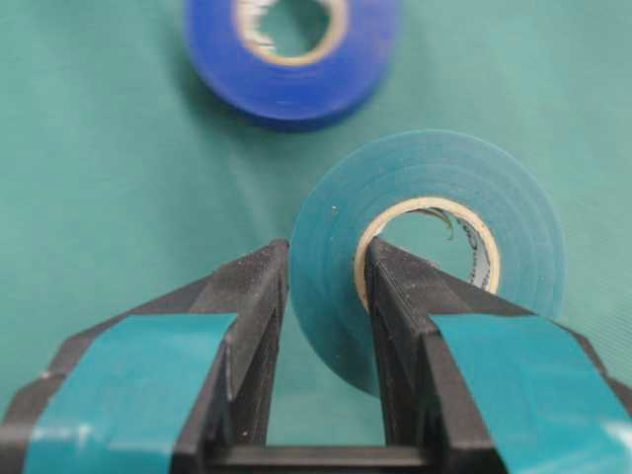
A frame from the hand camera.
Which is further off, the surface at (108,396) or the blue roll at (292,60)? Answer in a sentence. In terms of distance to the camera, between the surface at (108,396) and the blue roll at (292,60) the larger belongs to the blue roll at (292,60).
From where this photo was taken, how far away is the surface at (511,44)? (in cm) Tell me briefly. The depth of the surface at (511,44) is 23.2 cm.
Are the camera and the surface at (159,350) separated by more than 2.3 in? yep
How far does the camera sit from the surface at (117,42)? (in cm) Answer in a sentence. The surface at (117,42) lies at roughly 24.0 cm from the camera.
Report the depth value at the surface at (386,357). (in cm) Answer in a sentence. The z-distance from the camera to the surface at (386,357) is 12.3 cm.
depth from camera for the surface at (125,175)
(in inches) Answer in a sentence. Relative to the camera, the surface at (125,175) sits at a depth of 9.2 in.
